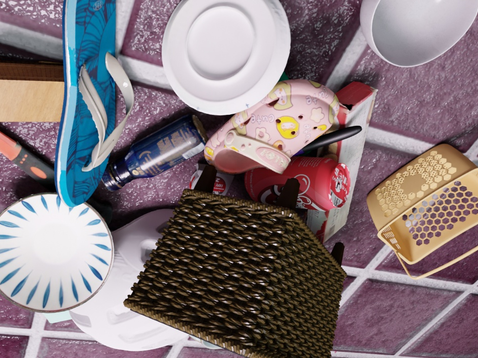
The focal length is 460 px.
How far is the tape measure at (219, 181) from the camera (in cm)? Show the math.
Opposite edges: (192, 174), (229, 188)
True size: about 6.1 cm
Apparent size = sqrt((229 - 192)^2 + (188 - 174)^2) = 40 px
Distance from the camera = focal length * true size / apparent size = 460 * 6.1 / 40 = 70.2 cm
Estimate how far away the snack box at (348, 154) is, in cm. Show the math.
Opposite edges: (360, 81), (323, 242)
True size: about 25.6 cm
Apparent size = sqrt((360 - 323)^2 + (242 - 81)^2) = 165 px
Distance from the camera = focal length * true size / apparent size = 460 * 25.6 / 165 = 71.4 cm
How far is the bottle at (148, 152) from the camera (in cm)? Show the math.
Opposite edges: (101, 181), (203, 127)
True size: about 16.3 cm
Apparent size = sqrt((203 - 101)^2 + (181 - 127)^2) = 115 px
Distance from the camera = focal length * true size / apparent size = 460 * 16.3 / 115 = 65.2 cm
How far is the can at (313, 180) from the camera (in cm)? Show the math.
Opposite edges: (244, 175), (349, 187)
True size: about 15.5 cm
Apparent size = sqrt((349 - 244)^2 + (187 - 175)^2) = 106 px
Distance from the camera = focal length * true size / apparent size = 460 * 15.5 / 106 = 67.3 cm
